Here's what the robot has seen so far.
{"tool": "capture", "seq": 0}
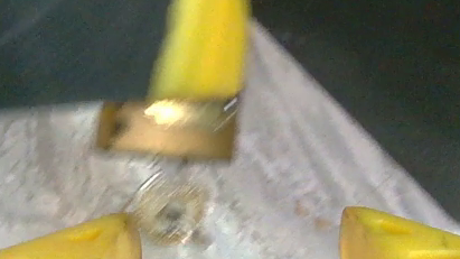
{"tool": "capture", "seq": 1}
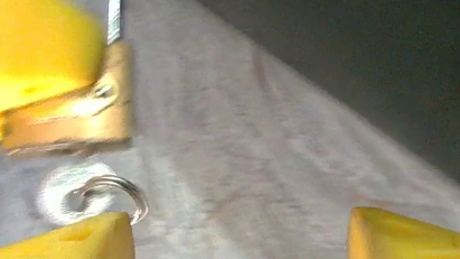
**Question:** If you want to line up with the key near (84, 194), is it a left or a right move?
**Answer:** Pretty sure it's left.

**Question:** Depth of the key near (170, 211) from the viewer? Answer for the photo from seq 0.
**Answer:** Maybe 3.5 in.

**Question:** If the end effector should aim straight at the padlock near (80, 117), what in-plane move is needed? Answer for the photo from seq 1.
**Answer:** I'd say 1.5 in left and 0.7 in up.

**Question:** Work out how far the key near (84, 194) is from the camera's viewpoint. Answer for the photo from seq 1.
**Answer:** Close to 7.0 in.

